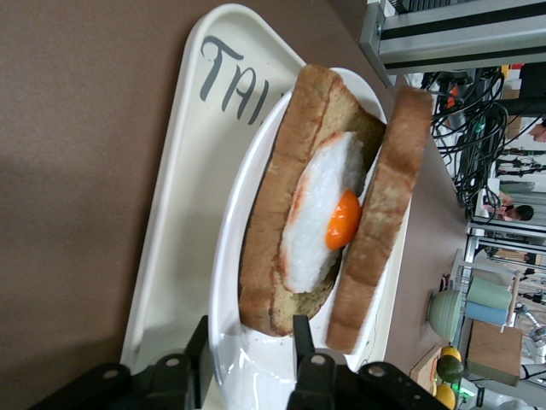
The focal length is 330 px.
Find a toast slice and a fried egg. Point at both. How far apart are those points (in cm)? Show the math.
Toast slice: at (408, 128), depth ≈ 15.4 cm
Fried egg: at (322, 219), depth ≈ 16.8 cm
Difference across the image ≈ 5.8 cm
Depth difference = 16.8 − 15.4 = 1.4 cm
Straight-line distance = √(difference across the image² + depth difference²) = √(5.8² + 1.4²) = 6.0 cm
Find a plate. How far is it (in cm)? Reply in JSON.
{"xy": [254, 375], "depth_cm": 17.6}
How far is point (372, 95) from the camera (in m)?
0.219
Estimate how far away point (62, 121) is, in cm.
10.8
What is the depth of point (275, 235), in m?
0.152
